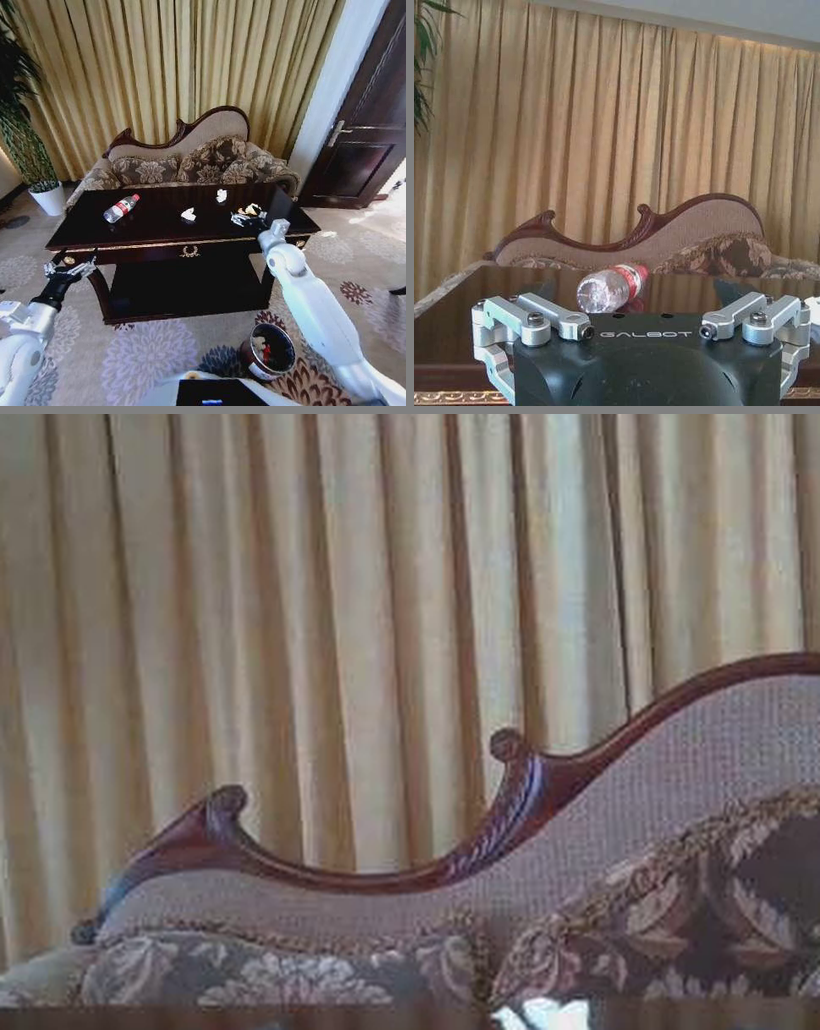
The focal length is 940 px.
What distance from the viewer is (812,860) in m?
1.37

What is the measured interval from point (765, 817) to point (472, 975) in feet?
1.80

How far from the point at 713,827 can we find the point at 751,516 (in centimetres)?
106.1

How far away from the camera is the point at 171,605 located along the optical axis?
97.00 inches

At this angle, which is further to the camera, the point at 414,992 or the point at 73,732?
the point at 73,732

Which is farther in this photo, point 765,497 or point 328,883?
point 765,497

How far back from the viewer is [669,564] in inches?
88.25

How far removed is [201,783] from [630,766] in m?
1.21

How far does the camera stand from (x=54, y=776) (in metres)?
2.52

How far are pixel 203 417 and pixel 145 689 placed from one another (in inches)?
27.06

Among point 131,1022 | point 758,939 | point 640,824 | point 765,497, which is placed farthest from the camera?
point 765,497

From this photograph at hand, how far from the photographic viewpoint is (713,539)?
225.9cm

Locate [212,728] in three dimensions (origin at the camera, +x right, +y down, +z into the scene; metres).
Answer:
(-0.506, 0.020, 2.470)

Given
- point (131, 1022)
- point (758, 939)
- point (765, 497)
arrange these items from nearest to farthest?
1. point (131, 1022)
2. point (758, 939)
3. point (765, 497)

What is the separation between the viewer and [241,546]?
2.40 m

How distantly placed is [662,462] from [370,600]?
0.76 m

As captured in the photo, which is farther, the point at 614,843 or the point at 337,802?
the point at 337,802

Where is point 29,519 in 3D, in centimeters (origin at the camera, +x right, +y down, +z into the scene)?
(-96.8, -51.3, 252.0)

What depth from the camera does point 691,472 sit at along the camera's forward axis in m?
2.25

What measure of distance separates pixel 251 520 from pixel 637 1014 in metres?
2.07

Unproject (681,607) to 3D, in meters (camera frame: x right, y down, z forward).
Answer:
(0.649, -0.270, 2.249)

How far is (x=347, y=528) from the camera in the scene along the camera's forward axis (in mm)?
2361

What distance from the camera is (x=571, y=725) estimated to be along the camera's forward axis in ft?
7.26
